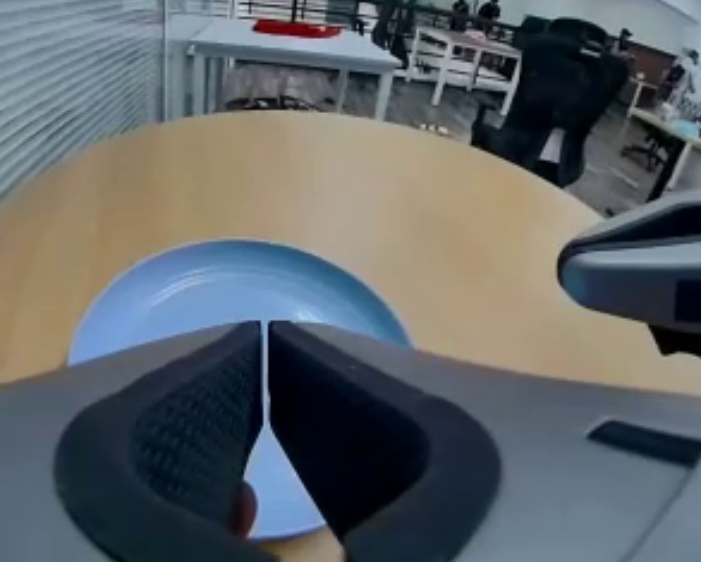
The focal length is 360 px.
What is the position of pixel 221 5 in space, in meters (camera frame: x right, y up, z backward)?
(-0.874, 1.942, -1.954)

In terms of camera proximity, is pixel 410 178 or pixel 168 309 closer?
pixel 168 309

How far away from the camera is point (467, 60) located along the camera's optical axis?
4506mm

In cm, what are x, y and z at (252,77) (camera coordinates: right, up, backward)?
(-99.1, 211.9, -329.3)

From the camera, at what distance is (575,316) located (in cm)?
44.7

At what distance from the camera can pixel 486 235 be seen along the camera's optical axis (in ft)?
1.759

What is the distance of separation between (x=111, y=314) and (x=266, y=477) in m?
0.174

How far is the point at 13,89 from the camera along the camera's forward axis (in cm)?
30.4

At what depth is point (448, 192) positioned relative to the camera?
609mm

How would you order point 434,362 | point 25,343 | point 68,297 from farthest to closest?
point 68,297 → point 25,343 → point 434,362

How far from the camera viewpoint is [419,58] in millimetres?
4253

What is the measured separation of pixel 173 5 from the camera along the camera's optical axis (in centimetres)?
88.6

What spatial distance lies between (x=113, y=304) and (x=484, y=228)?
19.33 inches

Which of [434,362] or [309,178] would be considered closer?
[434,362]

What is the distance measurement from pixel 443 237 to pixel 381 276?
13.1 cm

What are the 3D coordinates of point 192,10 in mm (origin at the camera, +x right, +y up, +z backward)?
(-673, 1174, -1181)

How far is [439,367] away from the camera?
0.093m

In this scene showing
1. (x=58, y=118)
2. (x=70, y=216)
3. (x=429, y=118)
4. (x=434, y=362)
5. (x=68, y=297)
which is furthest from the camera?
(x=429, y=118)

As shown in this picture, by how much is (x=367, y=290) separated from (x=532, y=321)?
213 millimetres

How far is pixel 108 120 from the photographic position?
65.3 centimetres

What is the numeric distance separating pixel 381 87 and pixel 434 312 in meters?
1.515

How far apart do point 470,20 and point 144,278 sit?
546.6 centimetres

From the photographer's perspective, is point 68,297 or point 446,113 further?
point 446,113
